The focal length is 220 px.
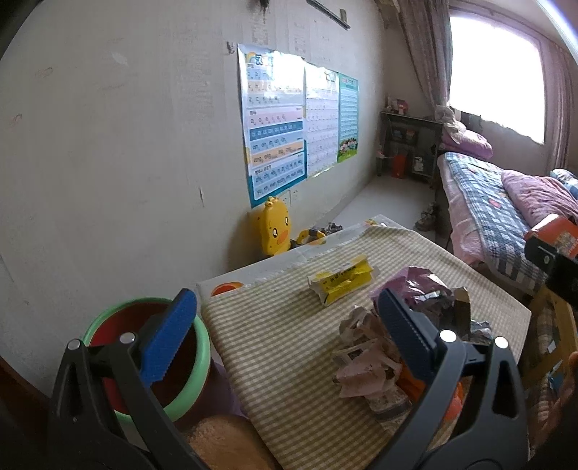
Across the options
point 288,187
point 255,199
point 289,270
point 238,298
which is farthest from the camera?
point 288,187

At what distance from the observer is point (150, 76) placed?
0.36m

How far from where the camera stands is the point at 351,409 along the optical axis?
20.5 cm

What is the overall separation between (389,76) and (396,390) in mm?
2905

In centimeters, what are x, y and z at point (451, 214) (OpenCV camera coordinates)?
(71.2, -5.7, 78.1)

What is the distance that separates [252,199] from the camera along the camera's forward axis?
802 millimetres

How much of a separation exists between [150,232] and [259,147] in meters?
0.47

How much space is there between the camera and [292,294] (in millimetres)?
392

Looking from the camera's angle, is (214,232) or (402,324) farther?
(214,232)

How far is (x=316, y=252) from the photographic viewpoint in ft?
1.62

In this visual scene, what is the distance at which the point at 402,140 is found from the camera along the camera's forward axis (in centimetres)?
217.0

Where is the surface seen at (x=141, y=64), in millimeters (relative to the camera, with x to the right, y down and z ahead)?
(-337, -375, 323)

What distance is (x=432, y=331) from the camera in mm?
69

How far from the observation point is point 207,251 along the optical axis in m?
0.69

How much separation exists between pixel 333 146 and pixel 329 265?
0.99m

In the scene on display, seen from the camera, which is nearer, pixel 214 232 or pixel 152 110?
pixel 152 110

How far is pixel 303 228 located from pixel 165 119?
0.89 m

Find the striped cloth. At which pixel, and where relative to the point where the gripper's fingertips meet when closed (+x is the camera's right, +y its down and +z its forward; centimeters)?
(289, 343), offset (0.3, 14.0, 17.4)
